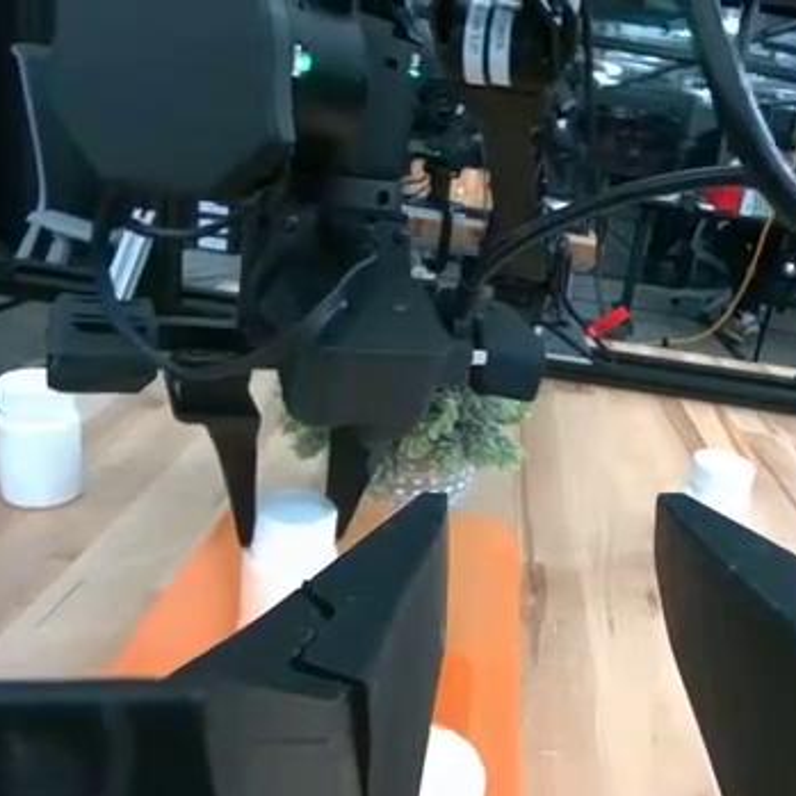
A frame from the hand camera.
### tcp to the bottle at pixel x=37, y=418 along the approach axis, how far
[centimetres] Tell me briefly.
Approximately 27.1 cm.

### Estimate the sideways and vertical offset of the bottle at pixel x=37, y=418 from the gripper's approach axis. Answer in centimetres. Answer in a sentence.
The gripper should go 25.6 cm to the left and 8.8 cm down.

